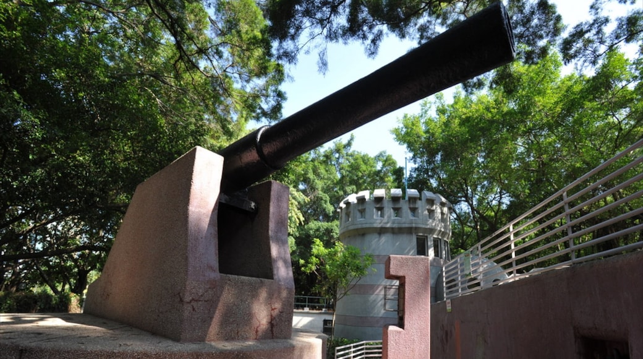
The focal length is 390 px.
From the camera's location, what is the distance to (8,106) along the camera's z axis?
23.0ft

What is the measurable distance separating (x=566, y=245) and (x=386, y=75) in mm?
17449

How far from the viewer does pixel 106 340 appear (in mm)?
2816

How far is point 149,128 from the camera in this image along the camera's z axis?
374 inches

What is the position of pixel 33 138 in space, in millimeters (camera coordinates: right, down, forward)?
(-5745, -821, 7746)

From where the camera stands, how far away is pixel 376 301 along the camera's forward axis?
15586 mm

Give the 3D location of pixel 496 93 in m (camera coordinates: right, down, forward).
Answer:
(6.98, -3.42, 15.50)

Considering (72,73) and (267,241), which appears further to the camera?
(72,73)

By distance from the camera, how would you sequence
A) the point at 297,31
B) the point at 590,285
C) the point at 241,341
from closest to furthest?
1. the point at 590,285
2. the point at 241,341
3. the point at 297,31

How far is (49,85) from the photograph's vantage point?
8.36 meters

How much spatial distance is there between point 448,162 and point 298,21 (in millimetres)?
13848

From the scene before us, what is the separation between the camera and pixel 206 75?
10703 mm

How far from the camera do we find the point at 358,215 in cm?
1678

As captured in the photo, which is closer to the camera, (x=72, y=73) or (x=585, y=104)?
(x=72, y=73)

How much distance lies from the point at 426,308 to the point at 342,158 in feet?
82.8

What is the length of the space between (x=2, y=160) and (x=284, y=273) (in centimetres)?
797

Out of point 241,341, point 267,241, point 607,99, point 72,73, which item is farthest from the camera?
point 607,99

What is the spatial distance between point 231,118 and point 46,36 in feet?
16.8

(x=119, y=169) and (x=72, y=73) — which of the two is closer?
(x=72, y=73)

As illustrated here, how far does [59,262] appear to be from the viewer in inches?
678

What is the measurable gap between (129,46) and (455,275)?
1038 cm

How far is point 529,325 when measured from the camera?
12.1ft

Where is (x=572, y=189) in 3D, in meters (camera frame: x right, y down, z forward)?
(8.92, 0.36, 13.77)
